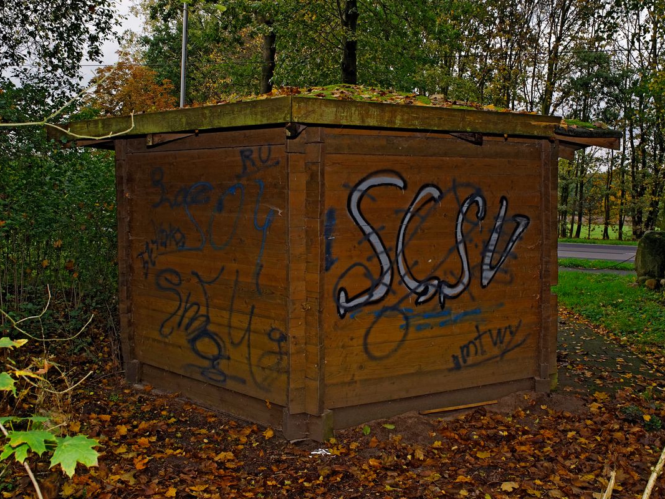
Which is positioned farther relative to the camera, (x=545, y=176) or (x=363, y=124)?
(x=545, y=176)

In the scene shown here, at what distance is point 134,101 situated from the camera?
24.7 metres

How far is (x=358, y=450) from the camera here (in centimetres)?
489

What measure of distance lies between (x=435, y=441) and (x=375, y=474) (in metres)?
0.84

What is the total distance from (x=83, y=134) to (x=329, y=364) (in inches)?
149

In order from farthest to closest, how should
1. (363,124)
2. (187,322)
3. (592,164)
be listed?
(592,164) → (187,322) → (363,124)

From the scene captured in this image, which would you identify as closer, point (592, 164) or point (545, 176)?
point (545, 176)

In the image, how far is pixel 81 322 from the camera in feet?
23.7

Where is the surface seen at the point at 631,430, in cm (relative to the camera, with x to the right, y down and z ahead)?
(288, 174, 546)

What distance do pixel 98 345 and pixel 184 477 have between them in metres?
3.67

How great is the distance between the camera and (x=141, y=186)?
624cm

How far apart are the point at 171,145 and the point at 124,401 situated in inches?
108

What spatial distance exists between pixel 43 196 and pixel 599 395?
268 inches

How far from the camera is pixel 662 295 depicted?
12.3 meters

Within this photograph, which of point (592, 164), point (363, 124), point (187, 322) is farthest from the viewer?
point (592, 164)

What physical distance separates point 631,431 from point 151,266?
516cm

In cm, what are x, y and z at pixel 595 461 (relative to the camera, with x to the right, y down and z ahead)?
(225, 181, 483)

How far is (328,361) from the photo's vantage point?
16.5 feet

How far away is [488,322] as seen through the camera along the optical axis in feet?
19.0

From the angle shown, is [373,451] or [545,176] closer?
[373,451]

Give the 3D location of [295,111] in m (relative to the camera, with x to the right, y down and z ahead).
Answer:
(-0.30, -1.11, 4.56)

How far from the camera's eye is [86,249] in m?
7.29

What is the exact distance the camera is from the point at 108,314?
7603 millimetres
